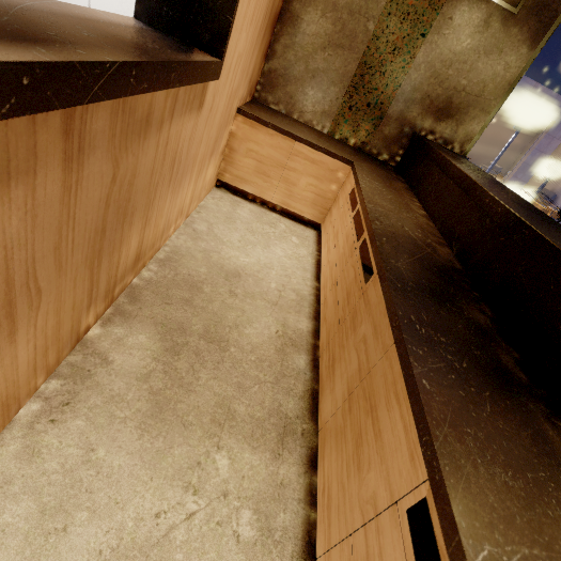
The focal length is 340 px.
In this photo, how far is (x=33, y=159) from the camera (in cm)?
85

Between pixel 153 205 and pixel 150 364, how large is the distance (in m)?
0.86

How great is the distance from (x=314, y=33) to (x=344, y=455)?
12.6 ft

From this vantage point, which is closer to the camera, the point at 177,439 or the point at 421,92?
the point at 177,439

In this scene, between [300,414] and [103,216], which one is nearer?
[103,216]

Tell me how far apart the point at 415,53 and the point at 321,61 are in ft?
3.06

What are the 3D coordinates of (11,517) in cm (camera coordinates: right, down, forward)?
(-83, 74, 103)

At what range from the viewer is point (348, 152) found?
361cm

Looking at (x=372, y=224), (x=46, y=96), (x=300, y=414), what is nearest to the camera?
(x=46, y=96)

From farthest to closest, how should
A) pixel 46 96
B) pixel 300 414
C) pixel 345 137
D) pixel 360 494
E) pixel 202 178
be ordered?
pixel 345 137
pixel 202 178
pixel 300 414
pixel 360 494
pixel 46 96

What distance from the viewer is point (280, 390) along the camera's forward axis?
1827 millimetres

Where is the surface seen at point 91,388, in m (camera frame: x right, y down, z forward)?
(-0.81, 0.46, 1.44)

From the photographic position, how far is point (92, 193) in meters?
1.20

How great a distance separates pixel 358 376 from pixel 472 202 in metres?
1.54

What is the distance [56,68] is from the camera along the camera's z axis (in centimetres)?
75

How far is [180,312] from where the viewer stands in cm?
200

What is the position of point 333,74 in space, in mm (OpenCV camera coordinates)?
(559, -2150, 3665)

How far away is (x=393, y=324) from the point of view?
4.24ft

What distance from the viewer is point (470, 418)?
38.7 inches

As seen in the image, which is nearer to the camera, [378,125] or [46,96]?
[46,96]

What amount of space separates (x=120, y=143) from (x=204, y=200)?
2.04 metres

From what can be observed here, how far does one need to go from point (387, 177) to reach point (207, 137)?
177cm

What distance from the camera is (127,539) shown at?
3.59ft
